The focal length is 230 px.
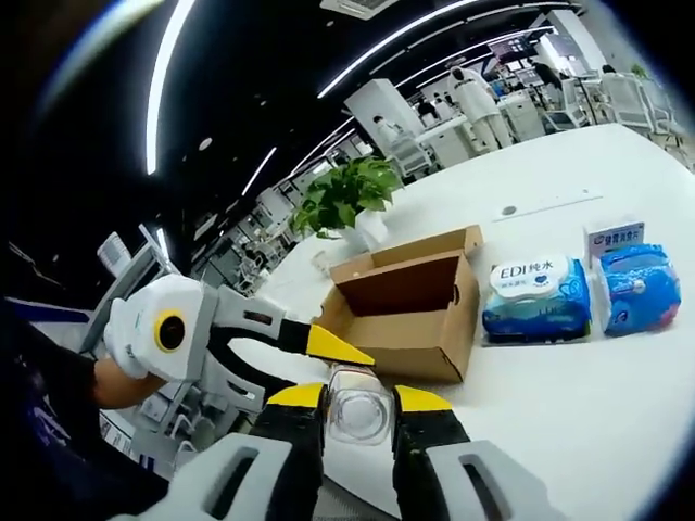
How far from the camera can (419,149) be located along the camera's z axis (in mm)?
2835

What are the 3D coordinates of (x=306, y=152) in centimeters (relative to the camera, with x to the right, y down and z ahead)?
(-139.0, -336.5, 527.2)

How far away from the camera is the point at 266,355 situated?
68.6cm

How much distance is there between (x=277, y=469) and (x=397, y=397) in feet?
0.215

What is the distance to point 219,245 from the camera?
565.4 cm

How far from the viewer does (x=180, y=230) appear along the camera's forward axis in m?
4.247

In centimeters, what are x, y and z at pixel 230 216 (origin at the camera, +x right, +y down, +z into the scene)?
(-372.3, -183.3, 570.8)

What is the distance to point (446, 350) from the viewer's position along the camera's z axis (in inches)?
8.80

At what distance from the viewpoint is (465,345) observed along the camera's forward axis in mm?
262

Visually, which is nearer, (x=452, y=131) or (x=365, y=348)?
(x=365, y=348)

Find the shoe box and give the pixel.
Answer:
[407, 309]

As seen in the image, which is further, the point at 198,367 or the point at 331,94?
the point at 331,94

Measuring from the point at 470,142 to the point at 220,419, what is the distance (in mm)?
4684

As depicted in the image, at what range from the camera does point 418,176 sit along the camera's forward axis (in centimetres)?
334.9

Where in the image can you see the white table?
[608, 402]

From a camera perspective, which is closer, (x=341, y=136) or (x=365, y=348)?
(x=365, y=348)

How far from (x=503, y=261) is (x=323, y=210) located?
51.8 centimetres

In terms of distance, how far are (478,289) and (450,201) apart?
45.1 cm

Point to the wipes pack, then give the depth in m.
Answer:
(534,295), 0.200 m

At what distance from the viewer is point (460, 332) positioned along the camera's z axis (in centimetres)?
25.5
